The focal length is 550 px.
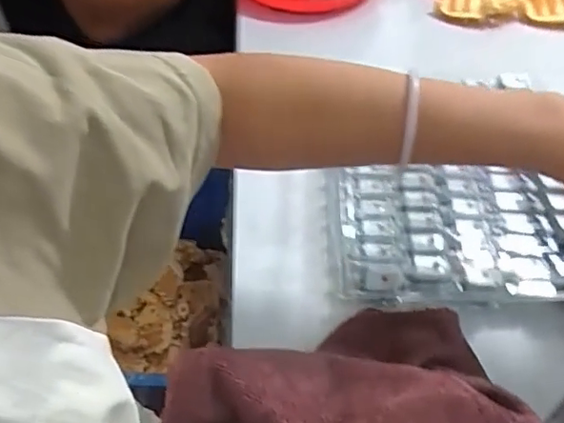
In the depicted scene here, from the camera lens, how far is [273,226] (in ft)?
1.543

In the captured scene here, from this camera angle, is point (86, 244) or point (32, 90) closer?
point (32, 90)

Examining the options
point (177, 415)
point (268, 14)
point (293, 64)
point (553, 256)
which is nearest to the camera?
point (177, 415)

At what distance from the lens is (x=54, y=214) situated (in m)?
0.254

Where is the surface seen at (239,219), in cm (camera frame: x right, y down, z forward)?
(-3.6, 0.9, 48.3)

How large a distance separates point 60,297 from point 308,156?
0.553 feet

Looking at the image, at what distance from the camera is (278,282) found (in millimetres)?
412

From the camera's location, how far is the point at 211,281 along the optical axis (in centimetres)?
104.2

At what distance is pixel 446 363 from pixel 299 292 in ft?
0.401

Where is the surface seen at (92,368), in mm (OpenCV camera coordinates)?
(-93, 78, 273)

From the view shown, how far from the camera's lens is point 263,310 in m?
0.403

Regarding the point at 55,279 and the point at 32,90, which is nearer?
the point at 32,90

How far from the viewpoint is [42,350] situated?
0.252m

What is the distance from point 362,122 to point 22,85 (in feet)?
0.612

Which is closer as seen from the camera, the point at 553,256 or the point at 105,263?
the point at 105,263

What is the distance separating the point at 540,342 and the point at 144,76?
31.8 cm

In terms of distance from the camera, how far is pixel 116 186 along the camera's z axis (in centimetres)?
26.5

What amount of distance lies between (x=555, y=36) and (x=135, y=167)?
63.3 centimetres

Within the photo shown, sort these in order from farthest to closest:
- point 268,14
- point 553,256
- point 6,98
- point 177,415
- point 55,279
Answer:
point 268,14
point 553,256
point 177,415
point 55,279
point 6,98

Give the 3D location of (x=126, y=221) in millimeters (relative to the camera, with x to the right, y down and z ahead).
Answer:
(-76, 6, 277)

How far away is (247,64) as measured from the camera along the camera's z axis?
0.346m

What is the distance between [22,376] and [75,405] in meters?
0.033

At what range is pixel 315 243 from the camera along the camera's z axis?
1.458 feet
